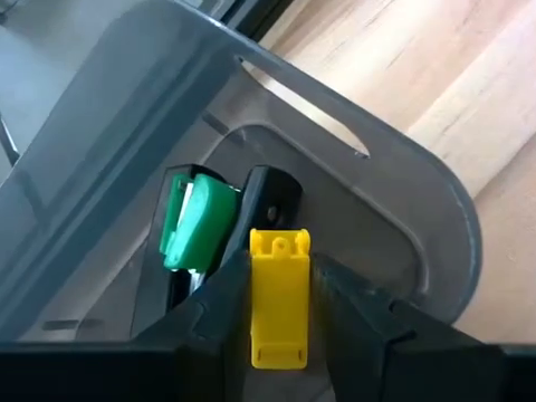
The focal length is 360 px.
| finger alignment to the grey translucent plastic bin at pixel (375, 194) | 45 millimeters to the right, then 5 millimeters up |
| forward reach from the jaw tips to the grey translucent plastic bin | 52 millimeters |
